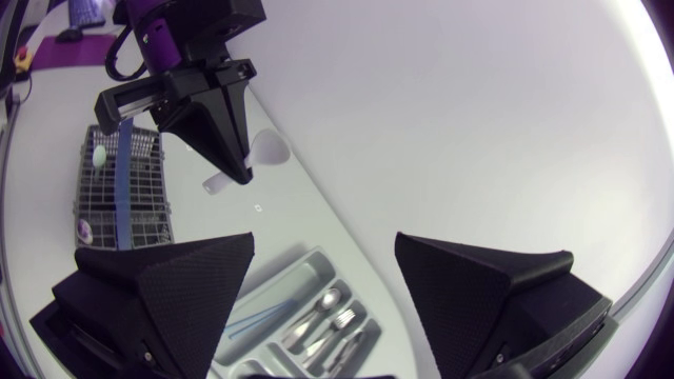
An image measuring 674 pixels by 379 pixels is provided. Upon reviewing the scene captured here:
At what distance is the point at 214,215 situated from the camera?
0.47 metres

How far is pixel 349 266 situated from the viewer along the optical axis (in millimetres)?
651

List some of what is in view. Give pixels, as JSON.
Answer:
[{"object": "organizer", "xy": [286, 276]}]

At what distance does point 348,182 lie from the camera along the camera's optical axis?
0.74 metres

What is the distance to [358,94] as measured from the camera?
26.77 inches

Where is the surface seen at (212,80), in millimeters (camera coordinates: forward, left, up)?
(156, 87, 73)

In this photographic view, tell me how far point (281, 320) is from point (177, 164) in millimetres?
403

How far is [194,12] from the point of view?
10.4cm

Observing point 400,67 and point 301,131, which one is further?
point 301,131

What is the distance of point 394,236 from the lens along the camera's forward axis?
27.13 inches

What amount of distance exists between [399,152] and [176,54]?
0.60 m

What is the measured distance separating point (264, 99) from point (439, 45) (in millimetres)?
656

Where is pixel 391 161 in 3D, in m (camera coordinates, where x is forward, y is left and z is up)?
(0.661, -0.181, 0.045)

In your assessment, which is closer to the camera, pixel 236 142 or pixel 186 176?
pixel 236 142

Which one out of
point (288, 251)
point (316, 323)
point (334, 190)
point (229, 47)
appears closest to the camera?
point (316, 323)

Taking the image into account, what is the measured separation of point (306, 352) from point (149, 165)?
1.376 feet

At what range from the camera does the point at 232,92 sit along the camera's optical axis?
0.16m

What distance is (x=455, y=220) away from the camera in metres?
0.58
